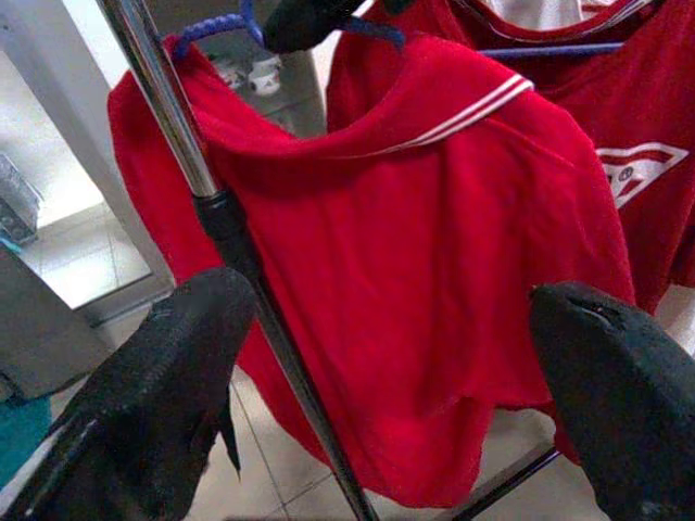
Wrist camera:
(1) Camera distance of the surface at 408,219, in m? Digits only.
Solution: 0.280
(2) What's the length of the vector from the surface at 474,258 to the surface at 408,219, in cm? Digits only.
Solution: 4.7
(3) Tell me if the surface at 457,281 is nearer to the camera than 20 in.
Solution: yes
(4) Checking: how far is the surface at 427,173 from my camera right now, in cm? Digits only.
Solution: 25.5
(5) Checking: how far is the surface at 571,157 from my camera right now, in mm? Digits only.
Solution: 226
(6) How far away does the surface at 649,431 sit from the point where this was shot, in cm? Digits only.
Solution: 6.4
